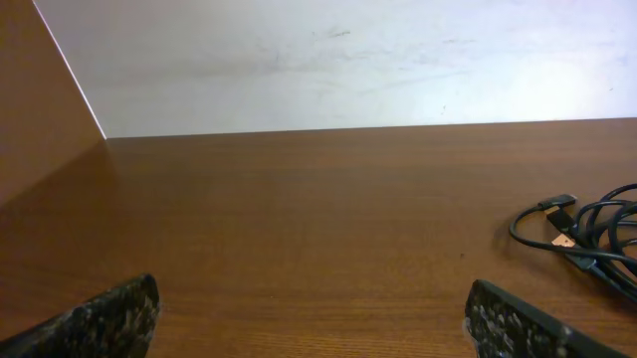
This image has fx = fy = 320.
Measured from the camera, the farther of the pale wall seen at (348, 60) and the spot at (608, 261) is the pale wall seen at (348, 60).
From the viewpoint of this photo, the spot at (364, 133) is 23.9 in away.
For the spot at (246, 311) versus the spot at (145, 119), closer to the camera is the spot at (246, 311).
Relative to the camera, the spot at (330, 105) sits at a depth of 24.2 in.
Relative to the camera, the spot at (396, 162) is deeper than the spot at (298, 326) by 8.9 in.
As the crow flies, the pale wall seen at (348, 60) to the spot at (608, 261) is 17.7 in.
